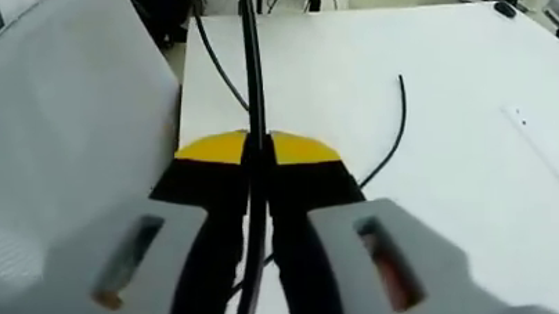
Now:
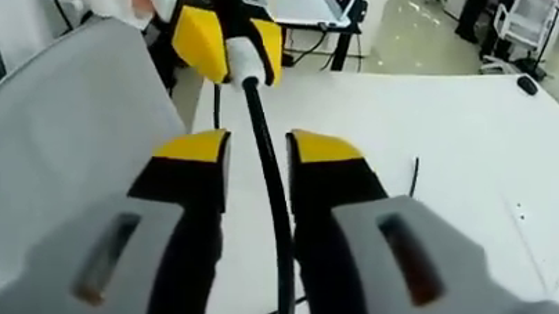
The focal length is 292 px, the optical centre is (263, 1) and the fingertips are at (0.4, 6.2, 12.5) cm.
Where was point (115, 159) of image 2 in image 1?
[118, 121]
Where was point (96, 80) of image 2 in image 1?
[89, 30]
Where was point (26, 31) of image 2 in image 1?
out of view
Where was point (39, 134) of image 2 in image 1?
[39, 88]
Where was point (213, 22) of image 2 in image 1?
out of view
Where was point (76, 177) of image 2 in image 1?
[79, 138]
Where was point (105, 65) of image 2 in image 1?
[97, 16]
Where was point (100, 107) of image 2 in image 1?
[96, 57]
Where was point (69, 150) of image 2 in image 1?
[70, 100]
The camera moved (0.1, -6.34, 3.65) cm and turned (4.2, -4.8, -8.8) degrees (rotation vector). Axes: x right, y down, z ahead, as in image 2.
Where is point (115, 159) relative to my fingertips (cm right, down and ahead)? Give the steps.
Match in image 1: (118, 121)
Lens distortion: too large to triangulate
Estimated depth ≈ 27.8 cm
Right of the camera ≈ -17.6 cm
Down from the camera ≈ 18.8 cm
From the fingertips = (right, down, depth) - fingertips = (-17.6, 18.8, 27.8) - (0.4, 6.2, 12.5) = (-18.0, 12.6, 15.3) cm
Would the fingertips close on that exact spot? no
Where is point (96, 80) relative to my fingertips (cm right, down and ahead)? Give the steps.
Match in image 1: (89, 30)
Lens distortion: too large to triangulate
Estimated depth ≈ 28.3 cm
Right of the camera ≈ -18.9 cm
Down from the camera ≈ 9.0 cm
From the fingertips = (right, down, depth) - fingertips = (-18.9, 9.0, 28.3) - (0.4, 6.2, 12.5) = (-19.3, 2.8, 15.8) cm
Would the fingertips close on that exact spot? no
